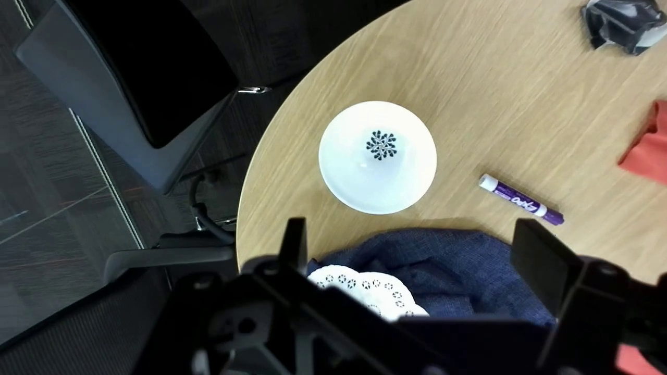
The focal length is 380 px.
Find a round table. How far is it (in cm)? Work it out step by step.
Pixel: (500, 98)
Edge pixels: (267, 126), (632, 142)
Size in the image = √((632 - 267)² + (142 - 126)²) = 365 px
Actual size ≈ 46.5 cm
Depth = focal length · actual size / size in the image = 380 · 46.5 / 365 = 48.4 cm
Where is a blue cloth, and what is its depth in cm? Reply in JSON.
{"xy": [469, 265], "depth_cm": 56.8}
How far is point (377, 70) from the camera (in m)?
0.488
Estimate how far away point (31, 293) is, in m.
2.028
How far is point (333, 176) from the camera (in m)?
0.501
